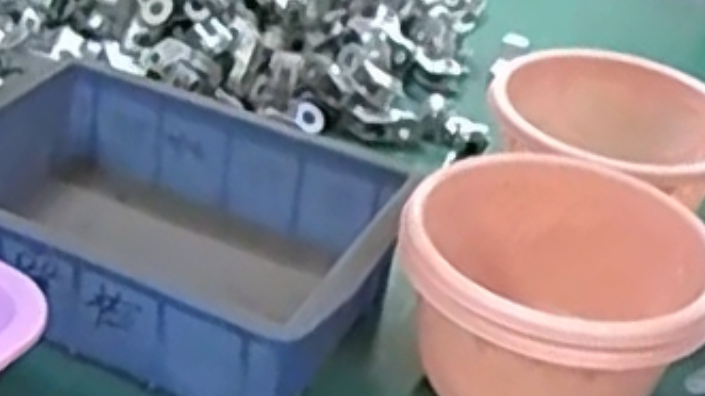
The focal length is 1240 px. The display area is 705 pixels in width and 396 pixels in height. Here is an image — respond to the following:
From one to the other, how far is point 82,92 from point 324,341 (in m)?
0.24

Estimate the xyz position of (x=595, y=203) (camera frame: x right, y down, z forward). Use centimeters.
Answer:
(12.1, 0.3, 63.0)

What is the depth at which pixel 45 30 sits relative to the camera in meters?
0.84

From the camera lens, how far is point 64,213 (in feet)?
2.29

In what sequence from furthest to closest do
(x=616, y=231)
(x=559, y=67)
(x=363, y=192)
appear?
(x=559, y=67)
(x=363, y=192)
(x=616, y=231)

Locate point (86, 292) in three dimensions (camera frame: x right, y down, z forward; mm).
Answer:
(-128, 46, 588)

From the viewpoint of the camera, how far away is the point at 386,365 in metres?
0.65

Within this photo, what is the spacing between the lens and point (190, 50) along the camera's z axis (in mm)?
808

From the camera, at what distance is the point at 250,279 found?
67.2cm

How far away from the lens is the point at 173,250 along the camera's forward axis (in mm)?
679

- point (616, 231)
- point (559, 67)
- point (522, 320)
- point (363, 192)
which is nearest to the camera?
point (522, 320)

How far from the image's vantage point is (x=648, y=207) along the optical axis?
2.006 feet

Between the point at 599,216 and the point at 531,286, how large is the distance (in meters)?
0.06

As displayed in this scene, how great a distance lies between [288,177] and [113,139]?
0.12 metres

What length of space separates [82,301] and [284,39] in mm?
327

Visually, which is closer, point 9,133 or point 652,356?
point 652,356

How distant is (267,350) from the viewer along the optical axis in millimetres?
562

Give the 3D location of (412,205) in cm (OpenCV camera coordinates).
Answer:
(2.9, 0.4, 60.2)

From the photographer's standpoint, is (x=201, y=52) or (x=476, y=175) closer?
(x=476, y=175)

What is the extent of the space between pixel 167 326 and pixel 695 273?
0.821 feet

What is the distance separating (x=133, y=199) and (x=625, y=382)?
1.072 feet

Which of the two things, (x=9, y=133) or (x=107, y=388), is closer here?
(x=107, y=388)

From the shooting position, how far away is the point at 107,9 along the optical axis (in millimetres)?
843
